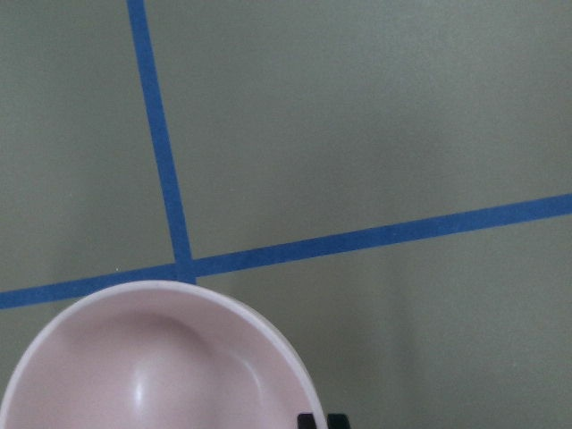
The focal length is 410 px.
The spot at pixel 443,94 sits 21 cm from the camera.
The spot at pixel 172,184 sits 23 cm from the camera.
The spot at pixel 489,39 sits 21 cm from the camera.
The spot at pixel 364,26 sits 22 cm from the camera.
The spot at pixel 541,211 sits 21 cm from the camera.
The spot at pixel 552,416 sits 21 cm from the camera.
